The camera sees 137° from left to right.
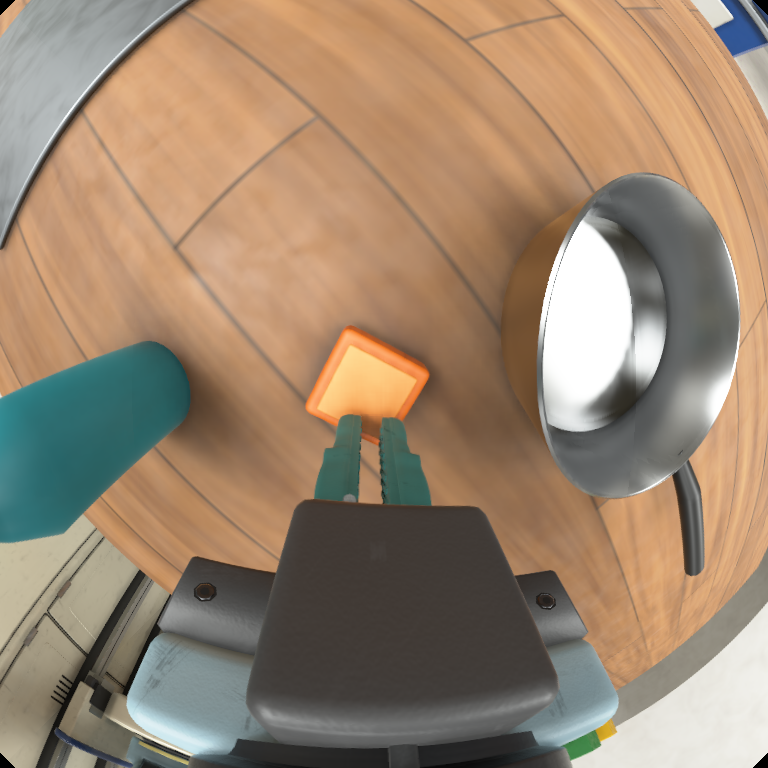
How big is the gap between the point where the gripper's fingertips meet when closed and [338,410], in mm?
20

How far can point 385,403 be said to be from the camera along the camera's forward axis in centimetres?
16.7

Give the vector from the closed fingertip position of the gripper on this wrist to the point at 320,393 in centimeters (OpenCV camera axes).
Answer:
(-2.6, -1.9, 0.1)

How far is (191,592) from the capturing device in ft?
0.143

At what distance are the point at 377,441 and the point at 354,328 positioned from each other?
0.063 metres

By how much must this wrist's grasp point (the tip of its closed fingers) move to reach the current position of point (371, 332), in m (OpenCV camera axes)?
(0.000, -0.054, 0.014)

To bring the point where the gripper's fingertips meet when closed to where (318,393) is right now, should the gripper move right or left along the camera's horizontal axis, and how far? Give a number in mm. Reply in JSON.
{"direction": "left", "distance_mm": 28}

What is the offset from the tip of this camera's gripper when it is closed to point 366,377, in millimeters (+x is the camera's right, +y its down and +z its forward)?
(-2, -28, -4)

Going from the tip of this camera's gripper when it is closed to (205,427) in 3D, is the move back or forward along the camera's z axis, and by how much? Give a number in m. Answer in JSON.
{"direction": "forward", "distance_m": 0.028}

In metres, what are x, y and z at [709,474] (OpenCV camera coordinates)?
(0.413, 0.115, 0.245)

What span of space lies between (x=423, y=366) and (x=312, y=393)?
6.1 centimetres

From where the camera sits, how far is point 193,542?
0.745ft

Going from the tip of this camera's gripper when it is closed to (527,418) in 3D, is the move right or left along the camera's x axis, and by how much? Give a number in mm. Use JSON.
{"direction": "right", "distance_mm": 104}

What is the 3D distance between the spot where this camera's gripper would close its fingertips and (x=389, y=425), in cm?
1.6

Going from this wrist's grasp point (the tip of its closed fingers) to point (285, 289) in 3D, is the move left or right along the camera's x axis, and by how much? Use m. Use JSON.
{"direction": "left", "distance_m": 0.049}

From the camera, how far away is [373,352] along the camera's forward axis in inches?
6.38

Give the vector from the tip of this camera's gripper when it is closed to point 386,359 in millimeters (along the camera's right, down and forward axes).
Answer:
(8, -37, -3)

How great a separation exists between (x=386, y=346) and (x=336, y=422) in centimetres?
4.9

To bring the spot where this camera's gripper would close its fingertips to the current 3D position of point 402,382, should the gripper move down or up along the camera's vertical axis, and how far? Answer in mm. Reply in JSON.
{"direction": "up", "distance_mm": 25}

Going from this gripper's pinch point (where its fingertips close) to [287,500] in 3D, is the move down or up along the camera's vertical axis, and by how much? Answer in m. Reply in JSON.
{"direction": "down", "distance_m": 0.059}
